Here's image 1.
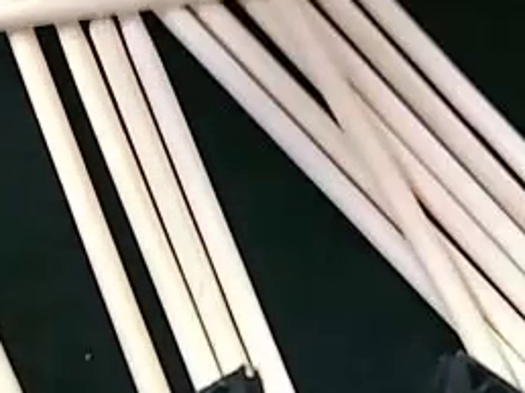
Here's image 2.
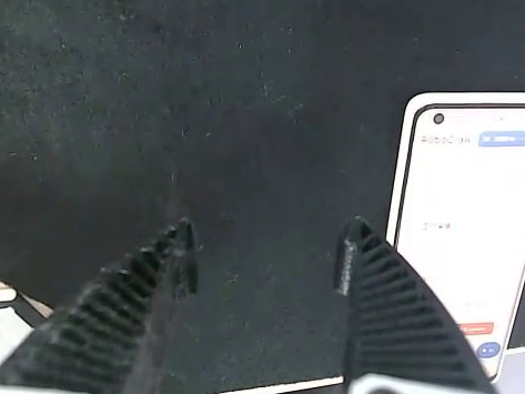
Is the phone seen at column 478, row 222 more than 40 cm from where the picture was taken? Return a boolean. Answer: false
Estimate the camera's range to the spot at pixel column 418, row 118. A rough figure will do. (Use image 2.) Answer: 24 cm
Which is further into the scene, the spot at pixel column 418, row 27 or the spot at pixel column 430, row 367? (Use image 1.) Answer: the spot at pixel column 418, row 27
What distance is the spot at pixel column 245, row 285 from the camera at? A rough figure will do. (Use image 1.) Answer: 18 cm
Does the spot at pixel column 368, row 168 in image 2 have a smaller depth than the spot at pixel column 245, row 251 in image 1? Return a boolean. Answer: false
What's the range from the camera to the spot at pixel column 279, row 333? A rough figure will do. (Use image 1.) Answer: 18 cm
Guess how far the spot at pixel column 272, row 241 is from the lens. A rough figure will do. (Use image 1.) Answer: 19 cm
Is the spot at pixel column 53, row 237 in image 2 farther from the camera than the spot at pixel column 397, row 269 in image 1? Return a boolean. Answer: true
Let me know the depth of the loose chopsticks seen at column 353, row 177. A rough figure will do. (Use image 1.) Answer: 19 cm
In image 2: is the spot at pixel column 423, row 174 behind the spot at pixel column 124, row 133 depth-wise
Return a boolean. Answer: true
